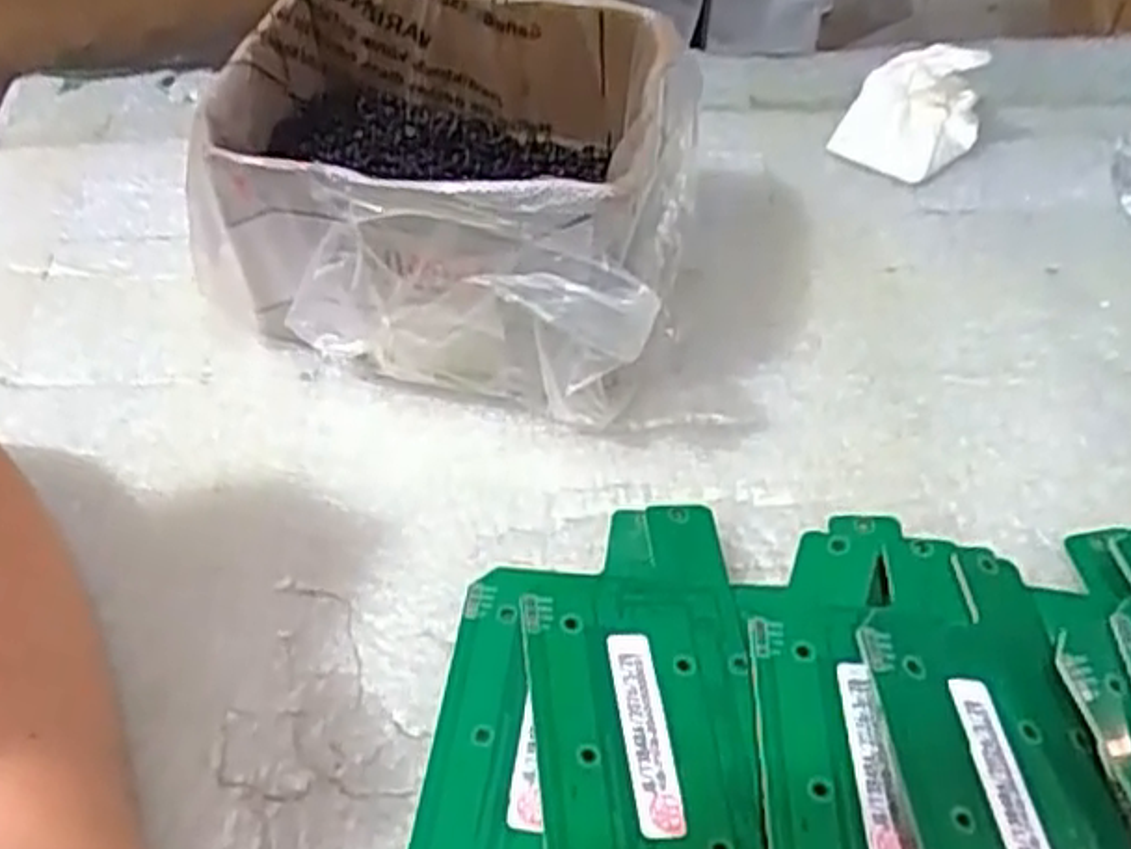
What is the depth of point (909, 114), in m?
0.37
